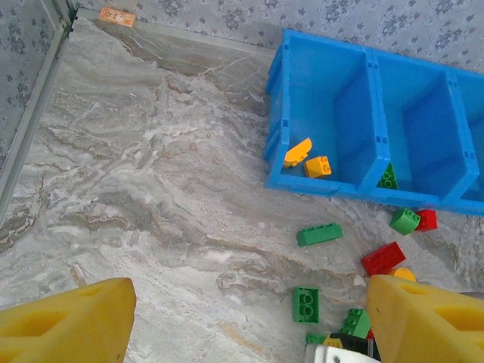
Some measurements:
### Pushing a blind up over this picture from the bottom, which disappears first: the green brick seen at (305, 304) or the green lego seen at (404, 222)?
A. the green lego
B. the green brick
B

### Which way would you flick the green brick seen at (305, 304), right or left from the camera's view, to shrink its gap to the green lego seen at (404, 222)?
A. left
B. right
B

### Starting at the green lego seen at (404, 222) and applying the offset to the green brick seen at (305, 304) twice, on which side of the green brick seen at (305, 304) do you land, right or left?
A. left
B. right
A

